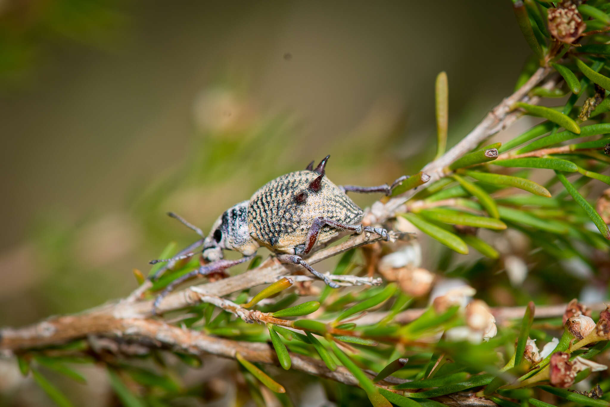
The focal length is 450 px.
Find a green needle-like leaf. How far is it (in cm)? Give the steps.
Position in the image: (462, 218)
Endpoints: (416, 212), (505, 226)
Span in pixels = √((505 − 416)² + (226 − 212)²) = 90 px
True span ≈ 1.0 cm
Distance = focal length × true span ÷ span in pixels = 450 × 1.0 ÷ 90 = 5.0 cm
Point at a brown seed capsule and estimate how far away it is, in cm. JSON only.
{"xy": [561, 370], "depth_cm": 4.0}
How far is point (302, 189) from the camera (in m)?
0.052
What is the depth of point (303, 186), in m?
0.052
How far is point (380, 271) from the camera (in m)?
0.059
